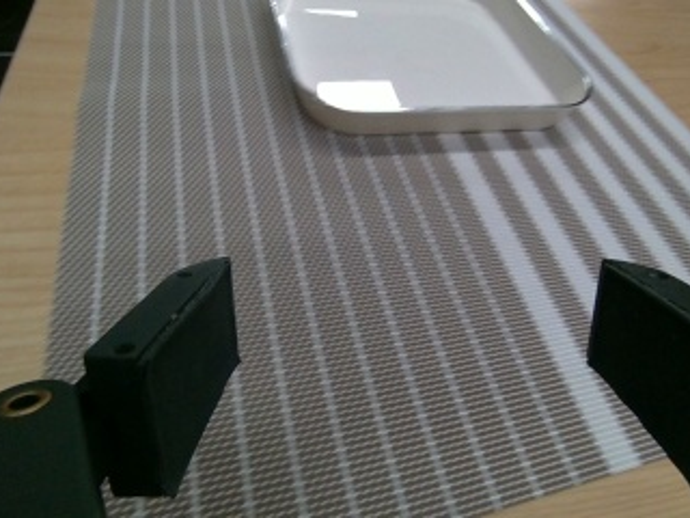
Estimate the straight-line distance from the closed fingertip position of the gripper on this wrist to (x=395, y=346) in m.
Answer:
0.043

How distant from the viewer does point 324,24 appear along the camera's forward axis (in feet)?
0.851

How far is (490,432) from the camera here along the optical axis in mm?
135

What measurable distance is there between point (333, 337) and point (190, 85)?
13.8 centimetres

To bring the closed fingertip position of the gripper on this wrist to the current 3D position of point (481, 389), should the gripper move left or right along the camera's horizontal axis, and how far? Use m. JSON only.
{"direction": "right", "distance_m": 0.026}

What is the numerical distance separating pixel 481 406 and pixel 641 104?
215mm

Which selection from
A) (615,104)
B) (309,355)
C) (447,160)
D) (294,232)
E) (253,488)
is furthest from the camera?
(615,104)

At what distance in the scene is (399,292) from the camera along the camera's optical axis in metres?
0.161

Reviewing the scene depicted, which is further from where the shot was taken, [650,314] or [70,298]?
[70,298]

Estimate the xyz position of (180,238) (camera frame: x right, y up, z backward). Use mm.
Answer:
(-56, 7, -164)

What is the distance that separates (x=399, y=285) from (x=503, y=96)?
0.449 ft

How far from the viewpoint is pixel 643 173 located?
21.5cm

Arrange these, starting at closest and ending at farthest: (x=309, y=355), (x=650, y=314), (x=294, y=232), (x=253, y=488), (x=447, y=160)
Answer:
1. (x=650, y=314)
2. (x=253, y=488)
3. (x=309, y=355)
4. (x=294, y=232)
5. (x=447, y=160)

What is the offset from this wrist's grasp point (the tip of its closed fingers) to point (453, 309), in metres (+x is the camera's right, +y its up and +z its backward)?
(0.021, -0.011, -0.047)

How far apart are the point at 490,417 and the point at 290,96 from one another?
16.2 centimetres

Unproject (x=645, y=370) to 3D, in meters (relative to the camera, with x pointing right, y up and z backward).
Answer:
(0.053, -0.020, -0.079)

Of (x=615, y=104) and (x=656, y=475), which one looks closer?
(x=656, y=475)

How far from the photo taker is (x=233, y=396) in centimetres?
13.5

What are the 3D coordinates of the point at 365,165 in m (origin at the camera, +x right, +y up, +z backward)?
(0.009, 0.039, -0.195)

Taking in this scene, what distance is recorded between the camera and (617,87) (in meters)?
0.262

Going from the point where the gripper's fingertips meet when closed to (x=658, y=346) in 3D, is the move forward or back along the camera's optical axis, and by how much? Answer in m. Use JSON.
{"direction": "back", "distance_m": 0.036}

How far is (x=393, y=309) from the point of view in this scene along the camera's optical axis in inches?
6.16

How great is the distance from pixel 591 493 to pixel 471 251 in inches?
3.41

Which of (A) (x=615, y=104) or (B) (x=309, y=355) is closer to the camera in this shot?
(B) (x=309, y=355)

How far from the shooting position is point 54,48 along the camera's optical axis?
21.8cm

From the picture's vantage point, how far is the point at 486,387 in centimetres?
14.3

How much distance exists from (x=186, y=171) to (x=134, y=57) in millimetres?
80
